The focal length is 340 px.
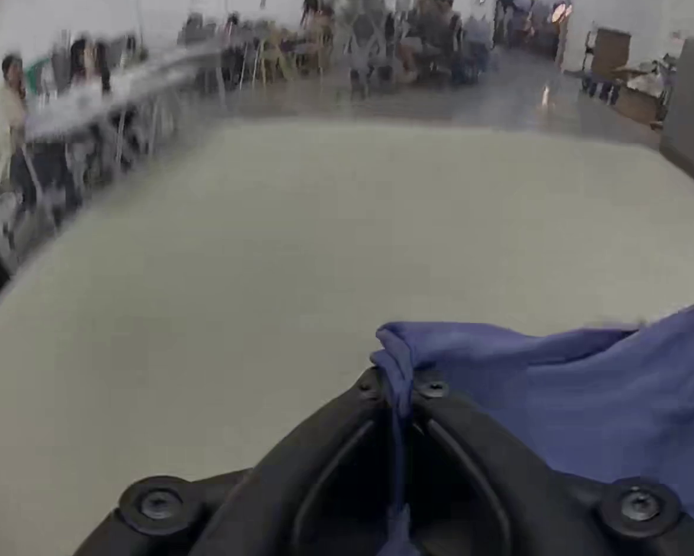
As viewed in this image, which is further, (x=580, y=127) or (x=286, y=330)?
(x=580, y=127)

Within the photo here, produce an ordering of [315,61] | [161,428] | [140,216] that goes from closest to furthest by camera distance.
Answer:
[161,428] → [140,216] → [315,61]

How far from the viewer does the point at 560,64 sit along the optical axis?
4.92 metres

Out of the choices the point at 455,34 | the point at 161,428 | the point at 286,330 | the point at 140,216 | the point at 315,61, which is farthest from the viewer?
the point at 315,61

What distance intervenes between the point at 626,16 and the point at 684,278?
26.010 feet

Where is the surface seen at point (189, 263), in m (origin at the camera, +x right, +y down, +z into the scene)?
(-0.310, -0.019, 0.622)

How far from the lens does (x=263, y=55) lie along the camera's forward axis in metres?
3.85

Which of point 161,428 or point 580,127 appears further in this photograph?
point 580,127

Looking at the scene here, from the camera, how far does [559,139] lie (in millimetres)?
976

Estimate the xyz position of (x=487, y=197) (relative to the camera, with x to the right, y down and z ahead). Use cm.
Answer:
(32.5, -18.1, 71.5)

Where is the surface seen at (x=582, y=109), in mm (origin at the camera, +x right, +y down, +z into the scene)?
(2974, -2059, 3156)

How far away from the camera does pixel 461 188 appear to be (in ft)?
2.48

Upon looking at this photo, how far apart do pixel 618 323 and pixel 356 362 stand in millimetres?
418

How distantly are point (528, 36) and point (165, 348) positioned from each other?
748.9cm

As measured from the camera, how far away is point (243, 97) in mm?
3813

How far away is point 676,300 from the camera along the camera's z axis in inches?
16.45

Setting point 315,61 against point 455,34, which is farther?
point 315,61

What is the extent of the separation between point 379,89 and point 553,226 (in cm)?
358.0

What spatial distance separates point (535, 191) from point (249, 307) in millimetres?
698

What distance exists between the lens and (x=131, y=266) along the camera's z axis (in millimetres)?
627

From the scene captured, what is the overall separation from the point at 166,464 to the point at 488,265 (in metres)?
0.58

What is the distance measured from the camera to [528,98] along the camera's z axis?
11.311 feet

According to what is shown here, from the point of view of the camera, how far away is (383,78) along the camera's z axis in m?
3.46
